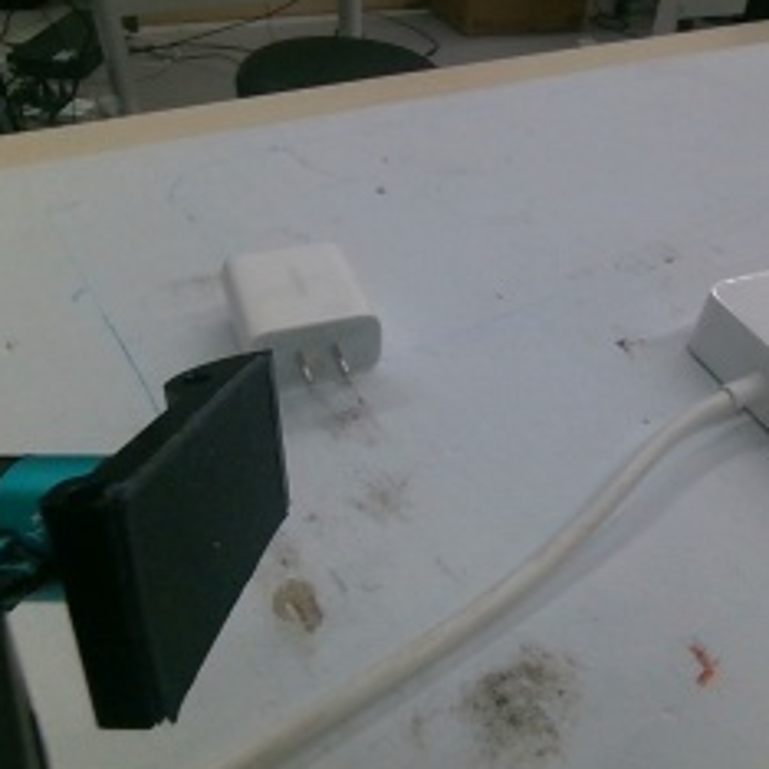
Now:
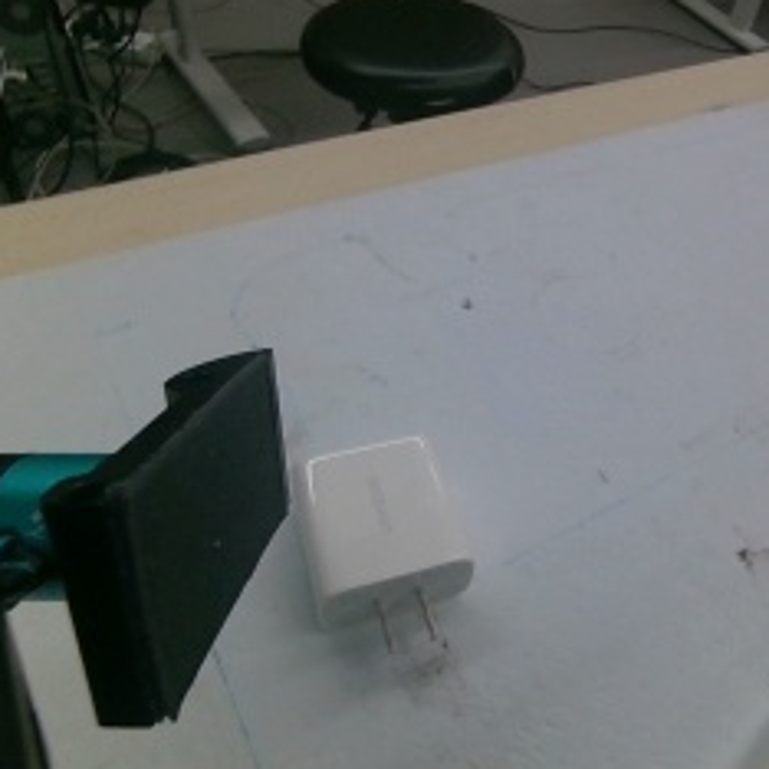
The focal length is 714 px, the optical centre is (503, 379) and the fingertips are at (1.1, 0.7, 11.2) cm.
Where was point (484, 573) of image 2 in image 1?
[396, 354]
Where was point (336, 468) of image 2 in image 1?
[260, 261]
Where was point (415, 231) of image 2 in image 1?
[334, 144]
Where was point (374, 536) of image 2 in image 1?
[293, 301]
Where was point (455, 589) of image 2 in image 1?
[369, 360]
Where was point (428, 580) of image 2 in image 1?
[343, 337]
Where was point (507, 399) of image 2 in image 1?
[416, 249]
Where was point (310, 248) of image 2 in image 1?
[240, 156]
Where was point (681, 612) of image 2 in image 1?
[567, 379]
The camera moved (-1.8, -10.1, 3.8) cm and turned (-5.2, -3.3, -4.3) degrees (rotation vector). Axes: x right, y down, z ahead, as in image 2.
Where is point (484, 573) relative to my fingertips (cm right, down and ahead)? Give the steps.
Same point in image 1: (396, 354)
Lens distortion: small
Corrected for the turn = (396, 354) rotated by (5.2, 3.3, 4.3) degrees = (442, 283)
Disparity in y = 283 - 573 = -290 px
Pixels from centre = 283 - 379 = -96 px
Depth = (focal length * move down - pixels from centre * move ahead) / disparity = (714 * (-10.1) - (-96) * 3.8) / (-290) = (-7211.4 - (-364.8)) / (-290) = -6846.6 / (-290) = 23.6 cm
Right of the camera = (x - centre x) * depth / focal length = (484 - 503) * 23.6 / 714 = -0.6 cm
Down from the camera = (y - centre y) * depth / focal length = (573 - 379) * 23.6 / 714 = 6.4 cm
From the fingertips = (right, down, depth) - fingertips = (-0.6, 6.4, 23.6) - (1.1, 0.7, 11.2) = (-1.7, 5.7, 12.4) cm
Would closing now pinch that exact spot? no
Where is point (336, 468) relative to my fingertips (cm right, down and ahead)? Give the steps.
Same point in image 1: (260, 261)
Lens distortion: small
Corrected for the turn = (260, 261) rotated by (5.2, 3.3, 4.3) degrees = (313, 179)
Disparity in y = 179 - 468 = -289 px
Pixels from centre = 179 - 379 = -200 px
Depth = (focal length * move down - pixels from centre * move ahead) / disparity = (714 * (-10.1) - (-200) * 3.8) / (-289) = (-7211.4 - (-760)) / (-289) = -6451.4 / (-289) = 22.3 cm
Right of the camera = (x - centre x) * depth / focal length = (336 - 503) * 22.3 / 714 = -5.2 cm
Down from the camera = (y - centre y) * depth / focal length = (468 - 379) * 22.3 / 714 = 2.8 cm
From the fingertips = (right, down, depth) - fingertips = (-5.2, 2.8, 22.3) - (1.1, 0.7, 11.2) = (-6.3, 2.1, 11.1) cm
Would closing now pinch that exact spot? no
